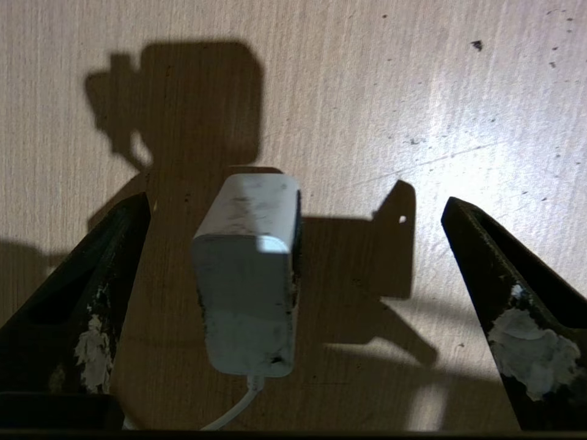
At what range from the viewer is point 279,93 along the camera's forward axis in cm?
14.5

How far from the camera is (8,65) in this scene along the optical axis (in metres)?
0.149

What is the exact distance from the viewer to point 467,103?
0.143 meters

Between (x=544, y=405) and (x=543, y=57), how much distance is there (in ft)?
0.373

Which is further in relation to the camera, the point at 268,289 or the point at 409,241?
the point at 409,241

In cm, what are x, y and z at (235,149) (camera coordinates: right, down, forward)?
(-2.2, -2.7, 14.9)

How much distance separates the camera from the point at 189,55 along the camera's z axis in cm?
14.4

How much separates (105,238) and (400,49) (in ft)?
0.376

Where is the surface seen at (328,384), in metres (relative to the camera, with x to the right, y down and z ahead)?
(0.014, 0.068, 0.163)

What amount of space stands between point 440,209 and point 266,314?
0.082m

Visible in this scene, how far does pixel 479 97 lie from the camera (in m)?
0.142

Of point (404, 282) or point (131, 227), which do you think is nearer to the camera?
point (131, 227)

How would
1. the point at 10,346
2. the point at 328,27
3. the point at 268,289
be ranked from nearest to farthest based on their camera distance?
the point at 10,346, the point at 268,289, the point at 328,27

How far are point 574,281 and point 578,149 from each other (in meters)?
0.048

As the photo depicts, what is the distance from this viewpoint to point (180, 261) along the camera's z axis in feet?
0.518

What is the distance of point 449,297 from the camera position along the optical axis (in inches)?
6.08

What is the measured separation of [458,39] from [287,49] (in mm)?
58

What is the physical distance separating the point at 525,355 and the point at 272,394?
0.354 ft

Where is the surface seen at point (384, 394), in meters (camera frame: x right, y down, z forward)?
(0.037, 0.071, 0.162)

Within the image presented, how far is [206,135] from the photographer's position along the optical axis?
0.149 meters

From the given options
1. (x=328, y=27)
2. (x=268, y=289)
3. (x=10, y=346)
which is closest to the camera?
(x=10, y=346)

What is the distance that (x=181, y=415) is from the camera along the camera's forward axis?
171 millimetres
